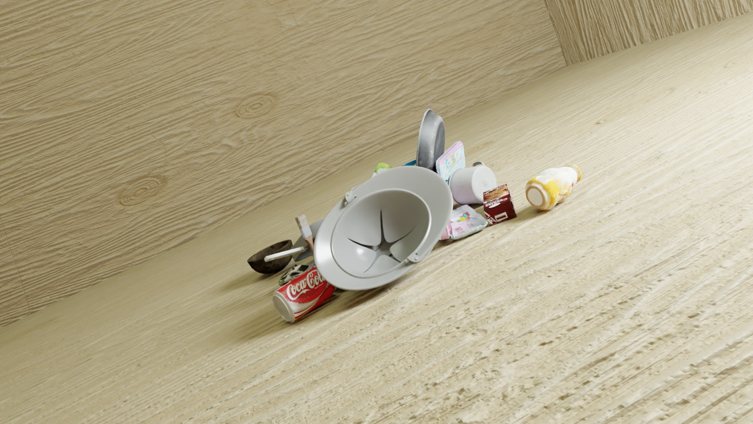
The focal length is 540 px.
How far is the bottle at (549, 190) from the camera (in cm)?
95.4
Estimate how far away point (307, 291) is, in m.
0.927
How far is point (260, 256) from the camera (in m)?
1.342
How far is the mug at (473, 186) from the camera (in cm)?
117.5
